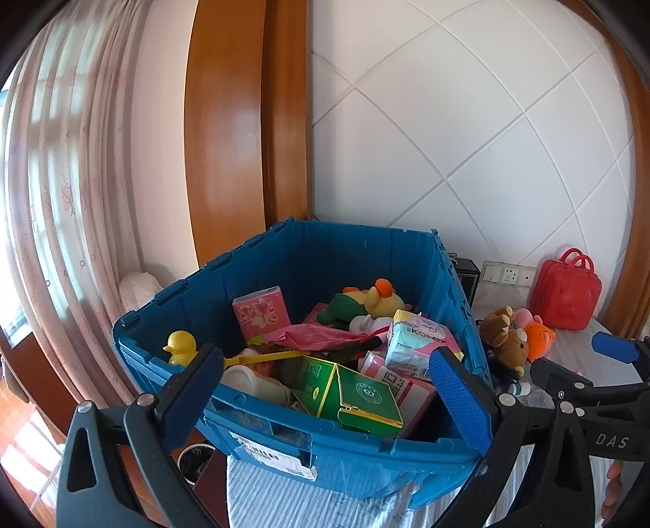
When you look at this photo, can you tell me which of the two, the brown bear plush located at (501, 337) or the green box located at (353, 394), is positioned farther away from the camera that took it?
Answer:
The brown bear plush.
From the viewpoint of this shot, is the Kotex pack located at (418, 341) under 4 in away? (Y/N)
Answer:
N.
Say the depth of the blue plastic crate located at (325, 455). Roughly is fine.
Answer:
6 in.
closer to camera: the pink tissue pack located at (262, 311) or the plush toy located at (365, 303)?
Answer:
The pink tissue pack.
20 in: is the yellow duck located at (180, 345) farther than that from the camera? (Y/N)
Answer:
N.
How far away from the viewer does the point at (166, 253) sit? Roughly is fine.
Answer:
42 in.
